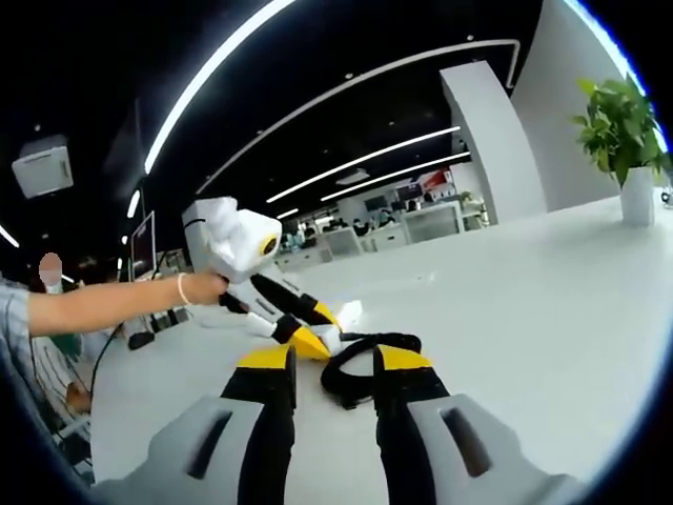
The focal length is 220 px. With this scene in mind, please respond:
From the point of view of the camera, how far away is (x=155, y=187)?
10.208ft

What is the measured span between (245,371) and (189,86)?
2.381 meters

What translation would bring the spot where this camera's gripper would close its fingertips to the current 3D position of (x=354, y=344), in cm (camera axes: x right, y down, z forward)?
(1.1, 4.9, 10.8)

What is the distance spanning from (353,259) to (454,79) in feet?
8.408

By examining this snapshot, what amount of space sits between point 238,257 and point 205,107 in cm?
288.6

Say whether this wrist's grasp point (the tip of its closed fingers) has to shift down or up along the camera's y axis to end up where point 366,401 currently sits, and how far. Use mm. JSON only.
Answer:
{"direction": "down", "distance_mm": 68}

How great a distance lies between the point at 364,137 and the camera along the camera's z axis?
3.834 m

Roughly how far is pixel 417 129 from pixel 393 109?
1042 millimetres

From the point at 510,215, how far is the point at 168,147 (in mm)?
4561

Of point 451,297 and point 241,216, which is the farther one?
point 451,297

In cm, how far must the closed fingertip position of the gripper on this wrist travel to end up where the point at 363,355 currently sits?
12.0

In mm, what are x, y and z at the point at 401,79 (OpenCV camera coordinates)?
(874, -2285, 2196)

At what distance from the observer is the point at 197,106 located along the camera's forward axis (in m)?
1.860

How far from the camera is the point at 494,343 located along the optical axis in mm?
161

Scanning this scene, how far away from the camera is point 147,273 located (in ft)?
2.078

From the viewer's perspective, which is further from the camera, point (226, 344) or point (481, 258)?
point (481, 258)

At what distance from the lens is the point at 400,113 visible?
3.097m

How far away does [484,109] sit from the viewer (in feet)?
5.571

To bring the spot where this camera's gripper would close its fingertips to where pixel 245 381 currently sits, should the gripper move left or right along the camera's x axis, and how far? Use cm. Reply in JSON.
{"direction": "left", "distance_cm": 4.5}

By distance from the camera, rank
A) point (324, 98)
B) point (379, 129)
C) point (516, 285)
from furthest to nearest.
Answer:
point (379, 129) → point (324, 98) → point (516, 285)

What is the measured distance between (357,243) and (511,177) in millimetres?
1976

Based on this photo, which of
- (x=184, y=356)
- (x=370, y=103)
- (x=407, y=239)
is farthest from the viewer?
(x=370, y=103)

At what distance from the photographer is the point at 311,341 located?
0.724 ft

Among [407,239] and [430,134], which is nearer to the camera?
[407,239]

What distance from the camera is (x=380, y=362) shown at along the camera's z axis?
0.089 metres

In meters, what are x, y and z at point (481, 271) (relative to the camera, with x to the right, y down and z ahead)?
(0.276, 0.038, 0.356)

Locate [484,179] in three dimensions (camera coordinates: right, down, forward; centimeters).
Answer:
(174.9, -85.1, 208.4)
